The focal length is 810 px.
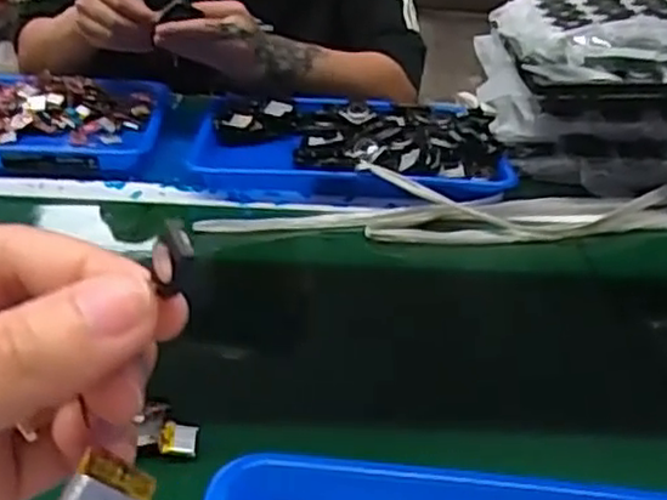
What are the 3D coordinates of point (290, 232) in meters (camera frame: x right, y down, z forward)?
(-0.038, -0.016, 0.742)

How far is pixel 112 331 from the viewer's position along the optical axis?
141 millimetres

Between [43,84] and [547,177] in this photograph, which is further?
[43,84]

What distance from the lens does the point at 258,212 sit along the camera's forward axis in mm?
751

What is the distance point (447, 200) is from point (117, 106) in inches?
16.86

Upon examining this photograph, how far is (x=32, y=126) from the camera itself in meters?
0.910

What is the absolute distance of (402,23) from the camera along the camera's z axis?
1100 mm

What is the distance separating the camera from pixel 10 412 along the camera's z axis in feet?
0.450

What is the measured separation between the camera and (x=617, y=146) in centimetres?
82.2

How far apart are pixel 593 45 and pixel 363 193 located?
10.42 inches

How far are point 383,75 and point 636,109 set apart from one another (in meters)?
0.352

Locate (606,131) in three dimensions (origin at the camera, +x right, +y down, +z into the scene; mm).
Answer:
(275, -119, 808)

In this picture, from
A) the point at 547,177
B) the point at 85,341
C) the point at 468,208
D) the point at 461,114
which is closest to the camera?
the point at 85,341

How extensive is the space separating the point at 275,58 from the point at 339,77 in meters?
0.096

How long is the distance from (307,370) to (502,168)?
0.431 metres

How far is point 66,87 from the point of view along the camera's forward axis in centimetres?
96.2

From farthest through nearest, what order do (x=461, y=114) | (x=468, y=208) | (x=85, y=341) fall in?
(x=461, y=114)
(x=468, y=208)
(x=85, y=341)

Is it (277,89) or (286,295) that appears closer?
(277,89)

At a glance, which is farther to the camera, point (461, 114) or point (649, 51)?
point (461, 114)

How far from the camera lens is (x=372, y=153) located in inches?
31.72

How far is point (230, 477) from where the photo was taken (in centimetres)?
40.1

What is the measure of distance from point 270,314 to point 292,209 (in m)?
0.360

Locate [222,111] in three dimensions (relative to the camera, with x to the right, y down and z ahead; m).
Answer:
(-0.126, -0.158, 0.934)
